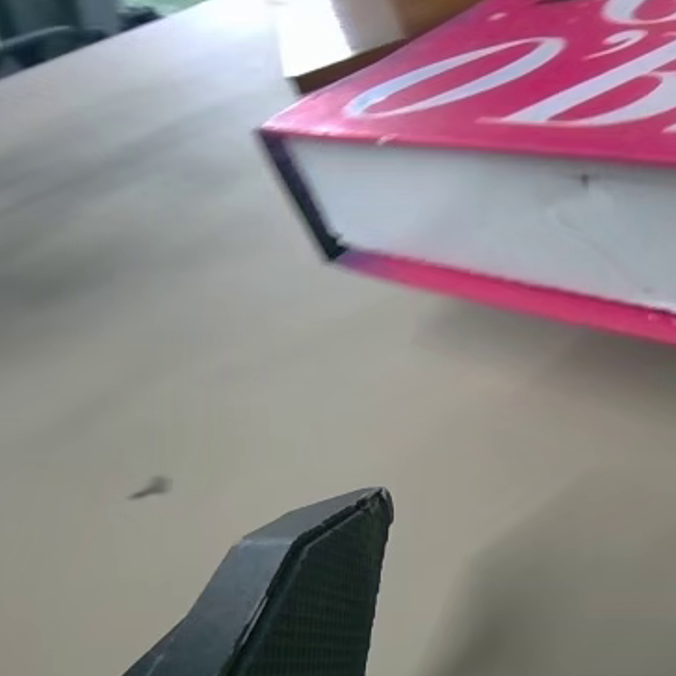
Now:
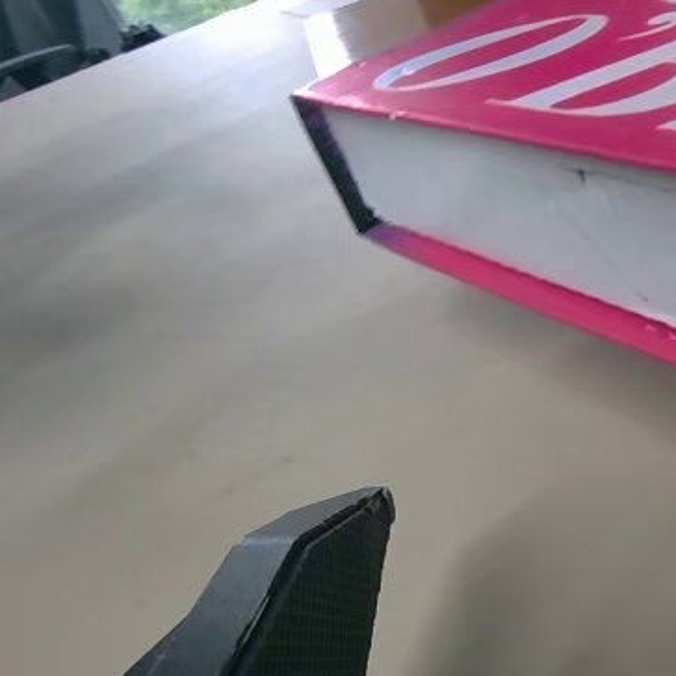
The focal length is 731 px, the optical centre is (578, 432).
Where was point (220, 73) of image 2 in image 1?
[206, 57]
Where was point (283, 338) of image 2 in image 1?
[238, 292]
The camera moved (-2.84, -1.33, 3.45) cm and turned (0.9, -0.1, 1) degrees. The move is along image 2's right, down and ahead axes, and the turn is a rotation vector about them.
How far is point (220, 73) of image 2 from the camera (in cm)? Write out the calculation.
Same point in image 1: (206, 57)
Lens distortion: too large to triangulate
Depth by eye ≈ 45.7 cm
